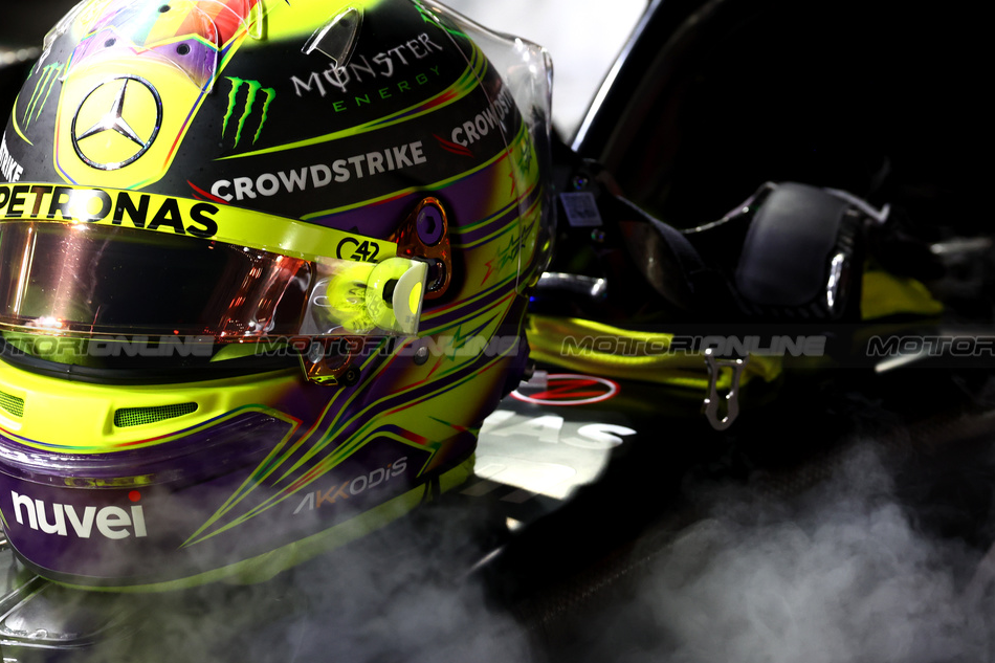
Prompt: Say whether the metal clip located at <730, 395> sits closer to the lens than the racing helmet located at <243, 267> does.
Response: nope

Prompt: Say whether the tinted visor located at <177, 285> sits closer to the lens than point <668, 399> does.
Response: yep

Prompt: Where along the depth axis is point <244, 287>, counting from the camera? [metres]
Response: ~0.592 metres

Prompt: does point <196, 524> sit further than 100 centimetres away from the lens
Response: nope

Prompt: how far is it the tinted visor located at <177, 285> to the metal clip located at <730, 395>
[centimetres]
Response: ~31.2 centimetres

